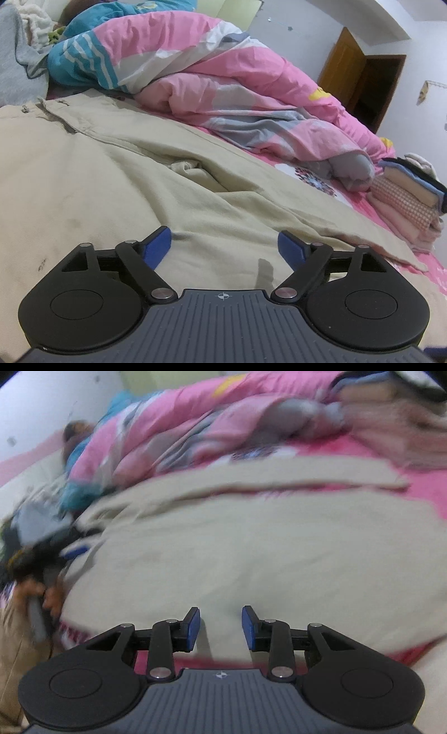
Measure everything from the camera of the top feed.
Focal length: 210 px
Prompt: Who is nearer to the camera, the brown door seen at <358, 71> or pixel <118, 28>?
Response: pixel <118, 28>

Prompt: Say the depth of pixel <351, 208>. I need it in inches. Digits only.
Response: 17.2

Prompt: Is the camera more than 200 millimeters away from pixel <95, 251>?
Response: Nope

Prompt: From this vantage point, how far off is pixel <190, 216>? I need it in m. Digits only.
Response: 0.170

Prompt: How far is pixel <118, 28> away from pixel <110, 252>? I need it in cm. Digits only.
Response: 43.1

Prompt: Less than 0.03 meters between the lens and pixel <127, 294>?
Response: Nope

